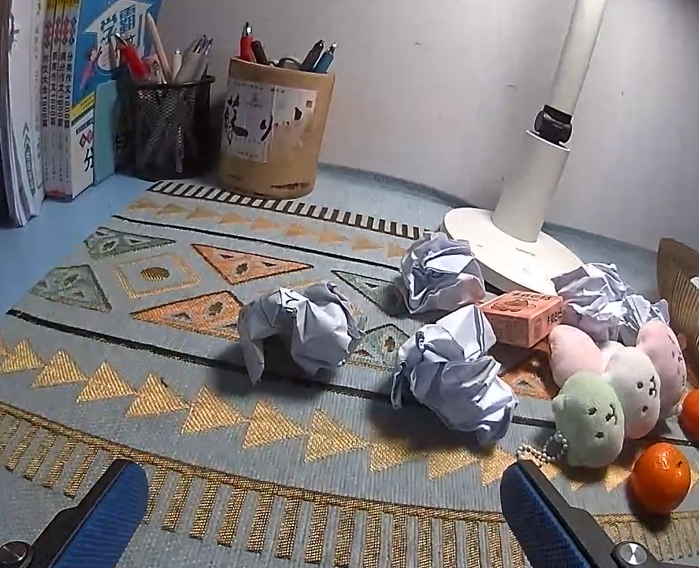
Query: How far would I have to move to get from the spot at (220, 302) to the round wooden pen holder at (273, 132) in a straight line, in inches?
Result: Somewhere around 6.9 in.
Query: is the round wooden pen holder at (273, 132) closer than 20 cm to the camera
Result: No.
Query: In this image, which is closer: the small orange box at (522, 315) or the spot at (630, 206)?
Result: The small orange box at (522, 315) is nearer.
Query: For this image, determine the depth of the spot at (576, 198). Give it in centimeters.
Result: Roughly 44.1 cm.
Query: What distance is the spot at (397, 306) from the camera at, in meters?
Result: It's about 0.271 m away.
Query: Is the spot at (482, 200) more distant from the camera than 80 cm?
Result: No.
